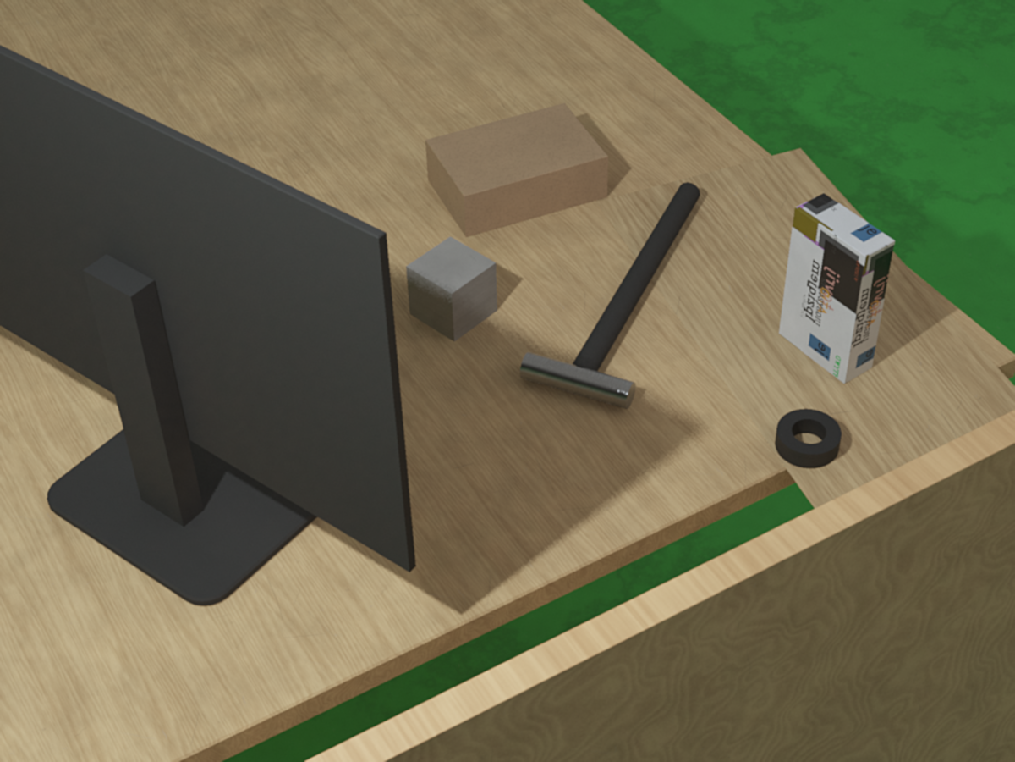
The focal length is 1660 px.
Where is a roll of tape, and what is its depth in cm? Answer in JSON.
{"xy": [805, 450], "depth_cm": 152.0}
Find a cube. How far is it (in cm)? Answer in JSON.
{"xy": [452, 288], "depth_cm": 162.8}
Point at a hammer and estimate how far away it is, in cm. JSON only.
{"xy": [614, 317], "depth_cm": 164.9}
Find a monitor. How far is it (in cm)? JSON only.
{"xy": [200, 339], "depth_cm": 131.8}
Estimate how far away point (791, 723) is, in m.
1.02
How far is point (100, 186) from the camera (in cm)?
127.9
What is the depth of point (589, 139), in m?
1.82
